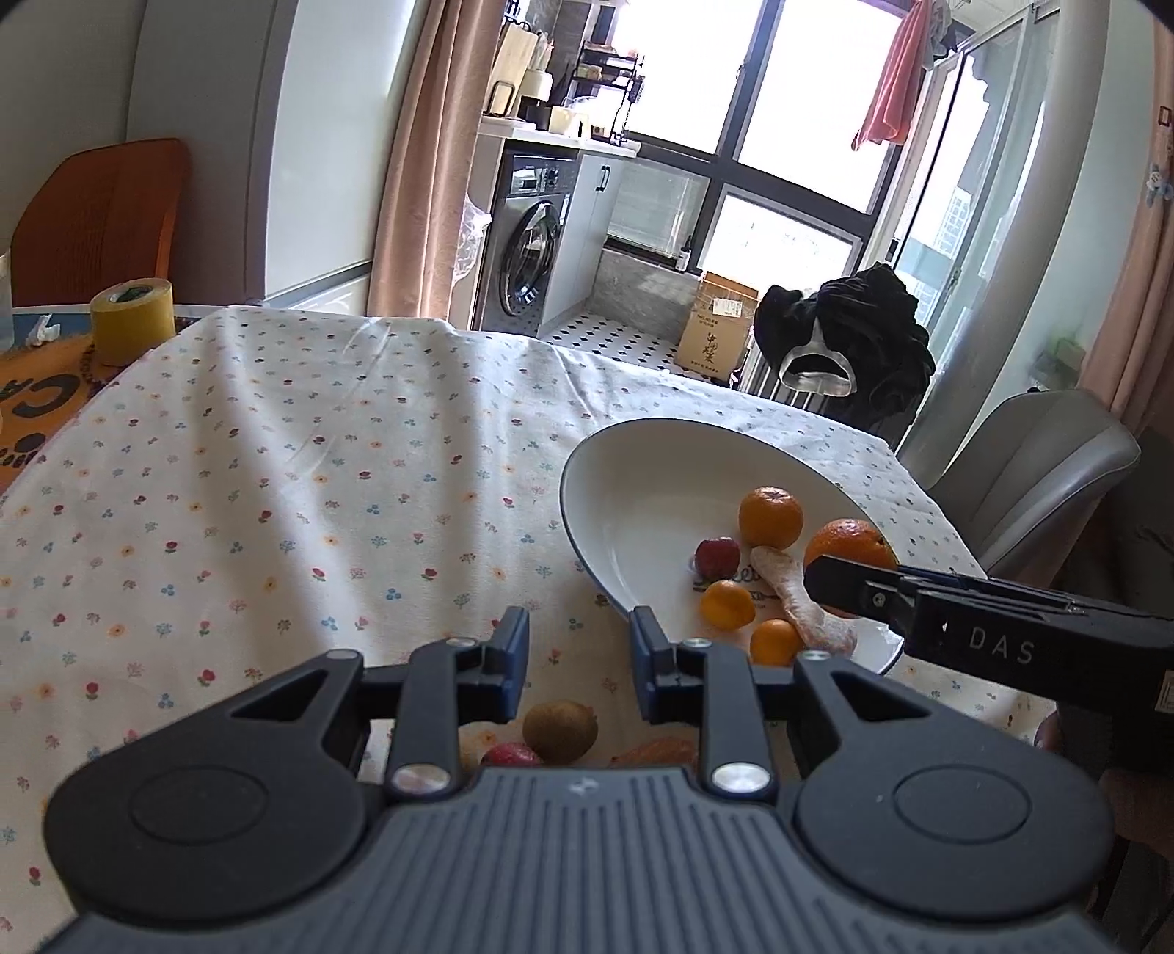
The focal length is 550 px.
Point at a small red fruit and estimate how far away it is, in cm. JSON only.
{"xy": [717, 556], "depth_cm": 28.5}
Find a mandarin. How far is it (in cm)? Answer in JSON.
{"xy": [769, 516], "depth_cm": 30.5}
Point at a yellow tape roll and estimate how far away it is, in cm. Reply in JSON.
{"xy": [133, 321], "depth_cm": 31.1}
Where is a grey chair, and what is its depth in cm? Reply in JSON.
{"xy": [1028, 463], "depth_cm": 88.5}
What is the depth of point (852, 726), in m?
0.065
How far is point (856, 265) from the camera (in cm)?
236.9
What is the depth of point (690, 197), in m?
2.514
